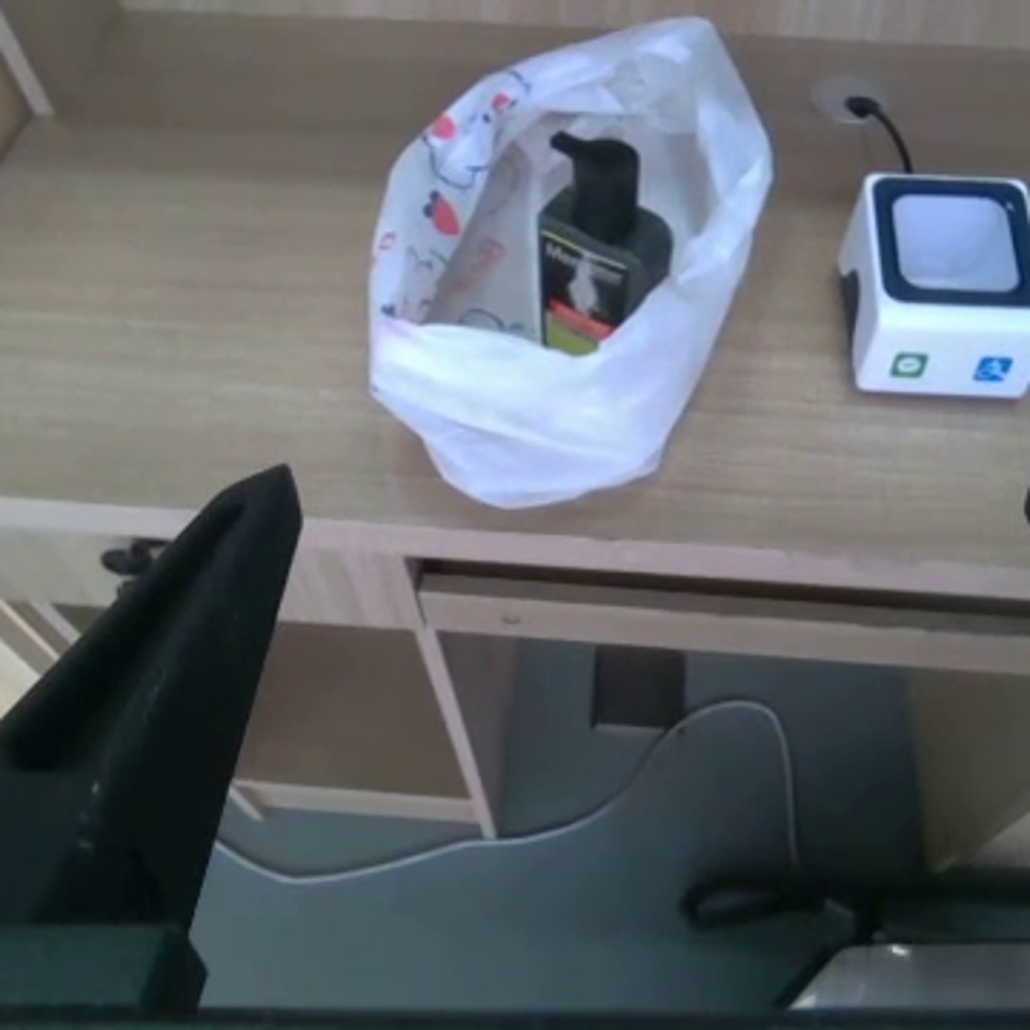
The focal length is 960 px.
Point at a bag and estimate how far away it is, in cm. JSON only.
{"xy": [545, 424], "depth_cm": 44.6}
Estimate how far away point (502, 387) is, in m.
0.433
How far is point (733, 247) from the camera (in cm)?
53.0
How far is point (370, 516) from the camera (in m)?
0.483
